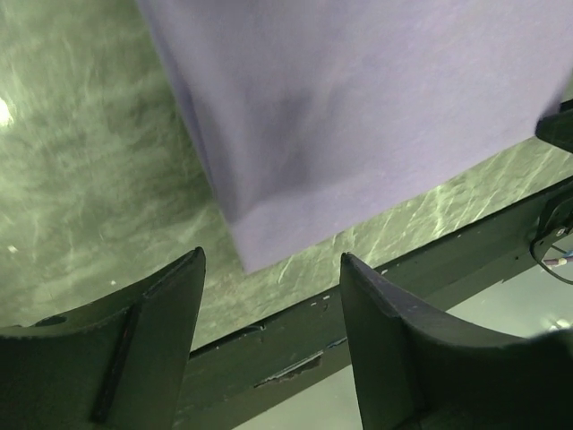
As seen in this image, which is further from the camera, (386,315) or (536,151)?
(536,151)

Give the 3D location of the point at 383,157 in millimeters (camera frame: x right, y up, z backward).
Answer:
(57, 35, -204)

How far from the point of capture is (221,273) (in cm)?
20.0

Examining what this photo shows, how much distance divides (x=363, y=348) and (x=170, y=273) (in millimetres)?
65

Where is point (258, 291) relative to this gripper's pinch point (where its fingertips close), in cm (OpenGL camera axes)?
(-1.1, -3.0, -7.4)

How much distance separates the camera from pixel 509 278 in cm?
40.6

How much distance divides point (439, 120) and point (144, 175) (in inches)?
6.56

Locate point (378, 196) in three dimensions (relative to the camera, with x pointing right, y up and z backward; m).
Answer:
(0.059, 0.013, -0.221)

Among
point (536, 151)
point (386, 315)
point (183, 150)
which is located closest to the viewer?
point (386, 315)

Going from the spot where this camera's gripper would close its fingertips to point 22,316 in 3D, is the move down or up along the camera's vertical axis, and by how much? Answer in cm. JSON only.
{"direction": "down", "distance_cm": 2.8}

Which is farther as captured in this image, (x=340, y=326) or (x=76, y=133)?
(x=340, y=326)

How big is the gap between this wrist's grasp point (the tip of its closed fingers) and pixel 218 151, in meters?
0.053

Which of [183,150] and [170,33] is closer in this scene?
[170,33]

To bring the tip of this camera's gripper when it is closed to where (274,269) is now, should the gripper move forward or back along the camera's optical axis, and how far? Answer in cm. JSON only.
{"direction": "forward", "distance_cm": 6.8}

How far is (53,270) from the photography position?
0.153 meters

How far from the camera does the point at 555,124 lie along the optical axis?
22.5 centimetres

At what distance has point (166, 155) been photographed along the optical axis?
0.146m

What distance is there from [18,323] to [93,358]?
0.131 metres

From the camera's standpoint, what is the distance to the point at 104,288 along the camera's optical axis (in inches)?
6.70

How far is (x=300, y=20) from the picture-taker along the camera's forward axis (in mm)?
139

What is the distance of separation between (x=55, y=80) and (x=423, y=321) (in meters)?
0.132

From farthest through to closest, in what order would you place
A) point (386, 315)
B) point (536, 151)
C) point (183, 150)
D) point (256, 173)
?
point (536, 151) → point (256, 173) → point (183, 150) → point (386, 315)

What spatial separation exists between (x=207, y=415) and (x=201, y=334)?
9.2cm

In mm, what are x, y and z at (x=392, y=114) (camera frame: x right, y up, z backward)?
(58, 55, -188)

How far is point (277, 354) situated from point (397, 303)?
0.657 feet

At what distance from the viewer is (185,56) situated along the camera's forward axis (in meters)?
0.128

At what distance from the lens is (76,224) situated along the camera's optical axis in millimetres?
146
